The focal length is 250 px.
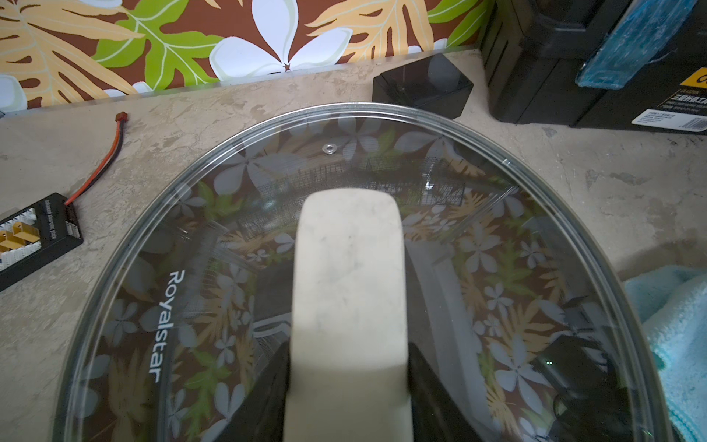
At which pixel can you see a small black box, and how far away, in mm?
(420,86), 295 mm

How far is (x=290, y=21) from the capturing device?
368mm

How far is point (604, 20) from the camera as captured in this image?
211 millimetres

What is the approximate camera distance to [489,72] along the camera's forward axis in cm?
34.9

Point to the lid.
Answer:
(497, 229)

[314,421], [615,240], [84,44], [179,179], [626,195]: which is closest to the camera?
[314,421]

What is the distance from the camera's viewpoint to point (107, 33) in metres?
0.341

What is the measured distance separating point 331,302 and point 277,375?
0.087ft

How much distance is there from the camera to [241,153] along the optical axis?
0.198 metres

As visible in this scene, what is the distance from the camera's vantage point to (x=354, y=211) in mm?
96

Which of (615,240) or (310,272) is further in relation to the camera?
(615,240)

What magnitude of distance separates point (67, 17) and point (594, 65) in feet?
2.021

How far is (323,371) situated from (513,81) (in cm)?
34.2

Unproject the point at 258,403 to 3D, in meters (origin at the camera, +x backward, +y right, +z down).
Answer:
(-0.068, -0.025, 0.048)

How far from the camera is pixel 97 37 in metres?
0.342

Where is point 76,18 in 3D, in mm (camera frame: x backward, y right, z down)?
(-323, -360, -243)

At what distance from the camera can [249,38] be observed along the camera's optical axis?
1.236 ft

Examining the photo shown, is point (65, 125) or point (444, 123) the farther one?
point (65, 125)

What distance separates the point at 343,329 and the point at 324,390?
0.018 meters
